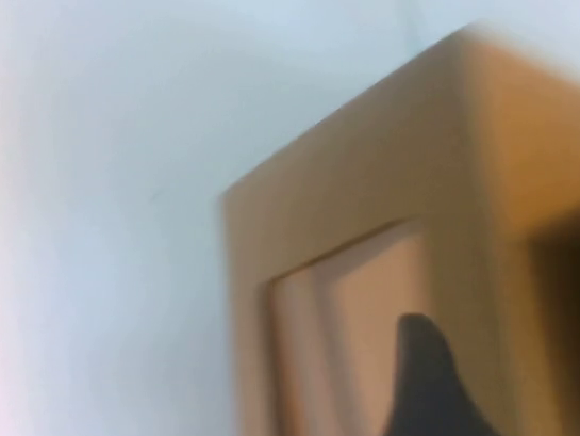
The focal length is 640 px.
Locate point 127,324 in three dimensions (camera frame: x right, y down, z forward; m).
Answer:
(-0.095, 0.062, 0.376)

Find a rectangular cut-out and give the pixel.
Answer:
(338, 326)

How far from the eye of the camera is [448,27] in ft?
2.068

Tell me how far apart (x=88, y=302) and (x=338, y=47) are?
0.392m

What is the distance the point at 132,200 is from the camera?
413mm

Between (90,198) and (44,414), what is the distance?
0.423 ft

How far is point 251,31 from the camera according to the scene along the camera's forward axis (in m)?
0.571

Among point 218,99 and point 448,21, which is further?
point 448,21

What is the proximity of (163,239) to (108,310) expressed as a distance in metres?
0.067

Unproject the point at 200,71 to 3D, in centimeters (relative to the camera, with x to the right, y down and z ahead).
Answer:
(-7.0, -11.4, 50.7)

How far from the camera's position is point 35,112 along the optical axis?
1.257 ft

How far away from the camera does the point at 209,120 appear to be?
0.495 m

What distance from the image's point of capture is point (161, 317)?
1.301 ft

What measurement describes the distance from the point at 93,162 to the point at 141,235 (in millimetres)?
53

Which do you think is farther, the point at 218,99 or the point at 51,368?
the point at 218,99

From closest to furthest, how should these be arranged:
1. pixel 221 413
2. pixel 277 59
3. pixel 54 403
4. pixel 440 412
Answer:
1. pixel 440 412
2. pixel 54 403
3. pixel 221 413
4. pixel 277 59

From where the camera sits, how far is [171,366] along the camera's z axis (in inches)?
15.32

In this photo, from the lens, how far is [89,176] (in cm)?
39.5
